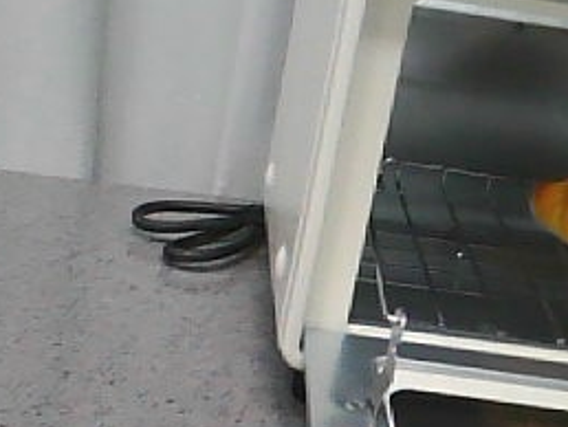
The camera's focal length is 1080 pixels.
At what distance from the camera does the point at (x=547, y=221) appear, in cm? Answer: 49.9 cm
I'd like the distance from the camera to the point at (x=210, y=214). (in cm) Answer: 66.0 cm
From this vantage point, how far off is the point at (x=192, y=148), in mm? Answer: 719 mm
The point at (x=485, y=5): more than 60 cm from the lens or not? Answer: nope
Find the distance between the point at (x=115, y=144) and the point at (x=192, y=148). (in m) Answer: 0.051 m
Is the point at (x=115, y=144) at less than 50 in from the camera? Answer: yep
